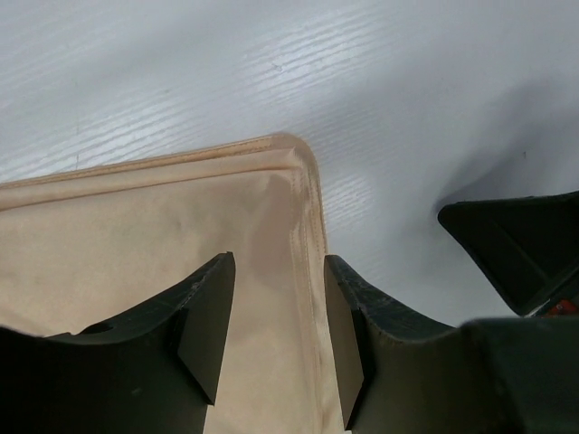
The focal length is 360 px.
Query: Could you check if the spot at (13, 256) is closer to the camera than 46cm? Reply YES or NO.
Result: YES.
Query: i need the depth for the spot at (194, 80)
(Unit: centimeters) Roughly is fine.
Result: 19cm.
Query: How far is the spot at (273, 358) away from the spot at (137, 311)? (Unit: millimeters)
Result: 177mm.
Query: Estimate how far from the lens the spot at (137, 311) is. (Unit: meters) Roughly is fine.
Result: 0.09m.
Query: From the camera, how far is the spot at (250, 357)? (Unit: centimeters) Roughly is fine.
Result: 24cm.
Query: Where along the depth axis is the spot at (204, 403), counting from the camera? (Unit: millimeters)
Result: 98mm.
